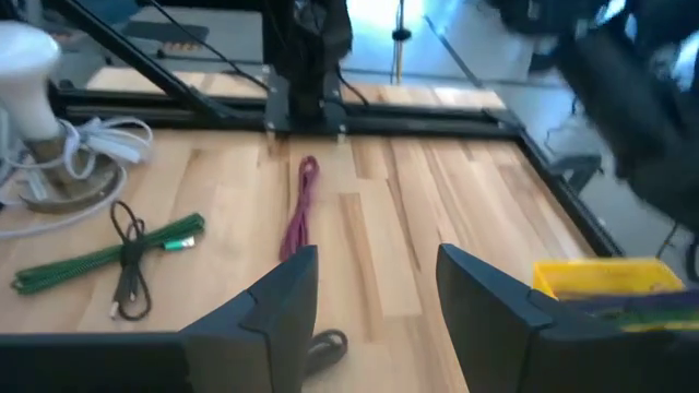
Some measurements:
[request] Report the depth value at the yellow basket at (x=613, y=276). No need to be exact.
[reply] 0.37 m.
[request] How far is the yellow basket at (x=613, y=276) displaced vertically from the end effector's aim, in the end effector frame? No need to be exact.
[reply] Down: 0.15 m.
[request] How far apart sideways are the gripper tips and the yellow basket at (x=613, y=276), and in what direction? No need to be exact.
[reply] Right: 0.27 m.
